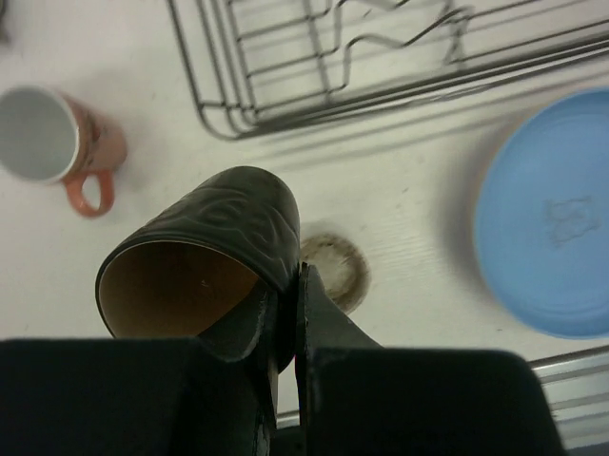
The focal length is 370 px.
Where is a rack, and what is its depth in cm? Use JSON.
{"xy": [273, 66], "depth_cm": 32.0}
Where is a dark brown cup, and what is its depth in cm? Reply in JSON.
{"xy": [176, 275], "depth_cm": 16.4}
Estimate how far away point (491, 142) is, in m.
0.322
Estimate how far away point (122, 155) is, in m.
0.321
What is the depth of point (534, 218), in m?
0.308
